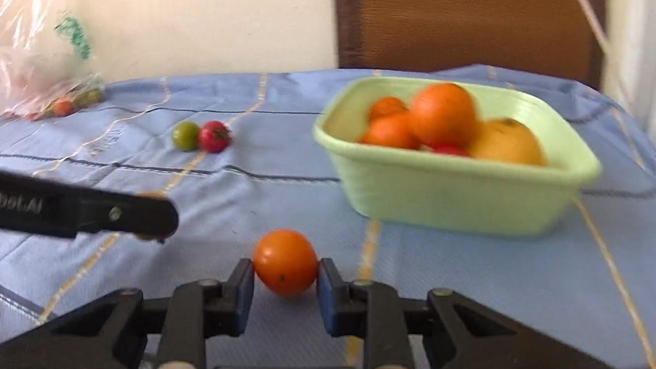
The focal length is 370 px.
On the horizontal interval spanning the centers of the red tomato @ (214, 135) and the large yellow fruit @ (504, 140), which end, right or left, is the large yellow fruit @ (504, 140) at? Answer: right
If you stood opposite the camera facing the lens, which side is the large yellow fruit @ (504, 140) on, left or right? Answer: left
